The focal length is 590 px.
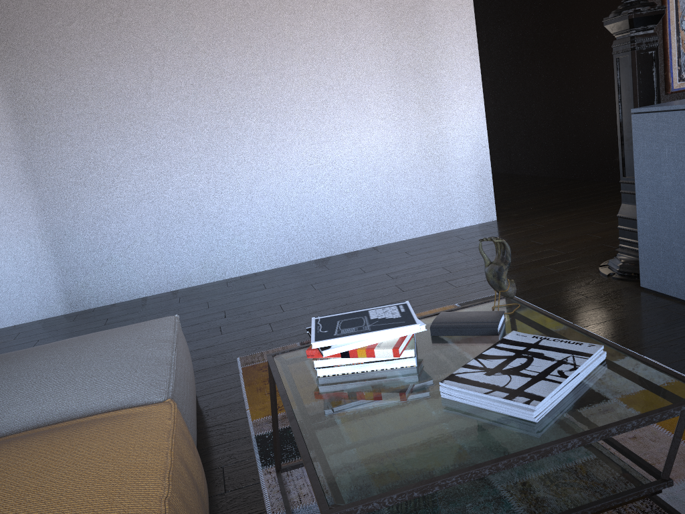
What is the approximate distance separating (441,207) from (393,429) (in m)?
3.77

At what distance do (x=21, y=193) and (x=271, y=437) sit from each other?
2.99 metres

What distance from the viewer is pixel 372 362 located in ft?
4.70

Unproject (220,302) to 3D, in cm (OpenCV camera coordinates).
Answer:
(-79, 27, 386)

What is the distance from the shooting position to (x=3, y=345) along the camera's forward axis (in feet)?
12.2

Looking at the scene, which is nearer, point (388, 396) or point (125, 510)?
point (125, 510)

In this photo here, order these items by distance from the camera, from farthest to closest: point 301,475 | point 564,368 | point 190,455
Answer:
point 301,475, point 190,455, point 564,368

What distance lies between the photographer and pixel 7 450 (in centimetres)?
135

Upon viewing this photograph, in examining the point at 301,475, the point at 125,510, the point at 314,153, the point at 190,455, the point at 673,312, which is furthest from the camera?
the point at 314,153

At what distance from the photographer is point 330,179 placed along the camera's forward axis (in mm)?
4518

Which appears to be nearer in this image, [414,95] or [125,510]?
[125,510]

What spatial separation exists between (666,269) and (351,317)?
5.82 feet

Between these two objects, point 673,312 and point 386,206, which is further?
point 386,206

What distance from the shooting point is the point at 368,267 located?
4.10m

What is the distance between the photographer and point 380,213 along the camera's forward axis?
4.67m

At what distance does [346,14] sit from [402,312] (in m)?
3.40

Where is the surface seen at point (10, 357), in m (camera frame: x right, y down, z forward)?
(-1.16, 0.34, 2.08)

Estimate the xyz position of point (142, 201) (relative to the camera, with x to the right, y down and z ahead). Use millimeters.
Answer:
(-1422, -425, 4224)

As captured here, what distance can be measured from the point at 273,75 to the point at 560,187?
3220 millimetres

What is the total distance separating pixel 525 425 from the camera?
3.59ft

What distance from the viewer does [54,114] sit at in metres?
3.99

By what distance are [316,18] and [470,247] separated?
1.98 meters

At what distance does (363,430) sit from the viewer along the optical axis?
118cm
